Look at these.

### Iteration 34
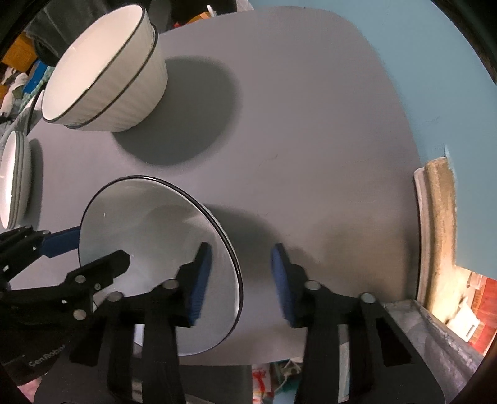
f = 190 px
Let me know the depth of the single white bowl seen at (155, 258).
roughly 14.7 cm

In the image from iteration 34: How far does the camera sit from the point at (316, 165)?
roughly 13.4 cm


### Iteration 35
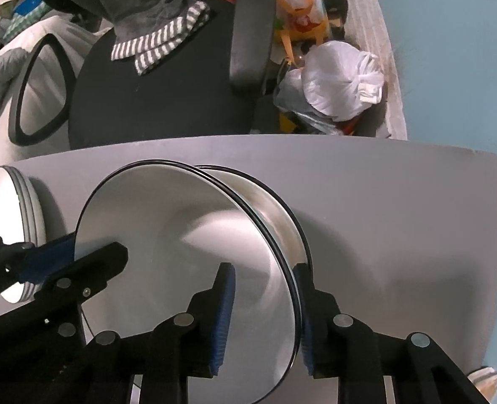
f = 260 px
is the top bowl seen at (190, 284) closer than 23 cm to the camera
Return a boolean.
true

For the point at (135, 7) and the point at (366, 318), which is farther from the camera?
the point at (135, 7)

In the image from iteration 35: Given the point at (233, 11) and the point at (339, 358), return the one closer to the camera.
the point at (339, 358)

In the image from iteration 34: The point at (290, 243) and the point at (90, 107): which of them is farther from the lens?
the point at (290, 243)

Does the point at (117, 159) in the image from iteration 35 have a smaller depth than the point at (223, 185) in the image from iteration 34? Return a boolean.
false

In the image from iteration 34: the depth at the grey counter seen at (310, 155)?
roughly 13.4 cm

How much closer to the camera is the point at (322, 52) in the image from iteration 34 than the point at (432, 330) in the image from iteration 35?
3.6 cm

